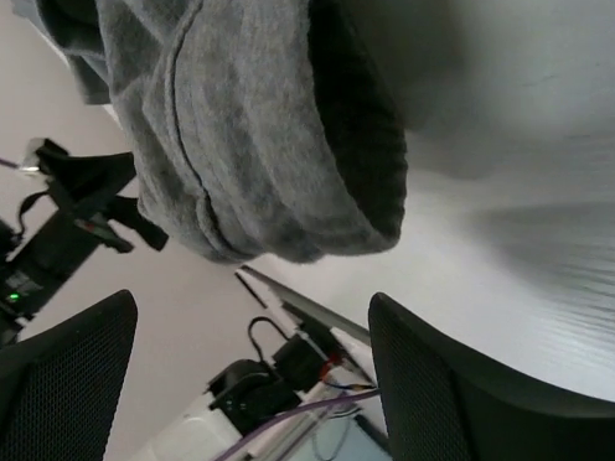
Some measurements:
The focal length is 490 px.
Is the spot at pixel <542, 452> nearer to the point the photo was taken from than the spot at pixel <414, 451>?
yes
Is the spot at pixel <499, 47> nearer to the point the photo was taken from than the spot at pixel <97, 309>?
yes
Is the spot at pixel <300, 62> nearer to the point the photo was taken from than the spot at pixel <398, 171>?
yes
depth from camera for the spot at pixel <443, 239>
approximately 0.173 m
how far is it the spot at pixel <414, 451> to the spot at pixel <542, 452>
approximately 0.050 m
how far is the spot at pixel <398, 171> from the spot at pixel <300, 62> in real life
approximately 0.050 m
